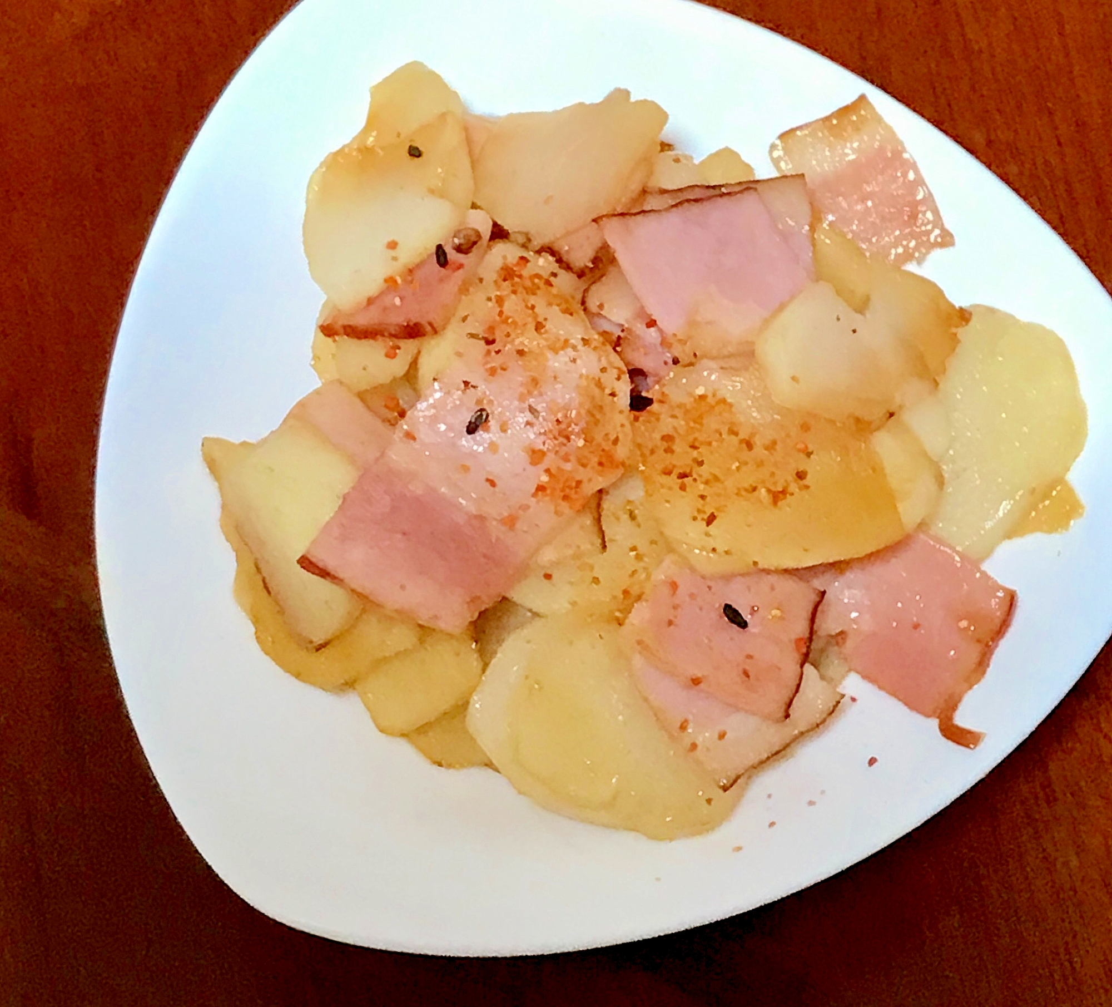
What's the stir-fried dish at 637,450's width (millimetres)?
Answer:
160
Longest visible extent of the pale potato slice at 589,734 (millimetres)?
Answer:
50
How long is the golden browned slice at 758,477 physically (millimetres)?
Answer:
52
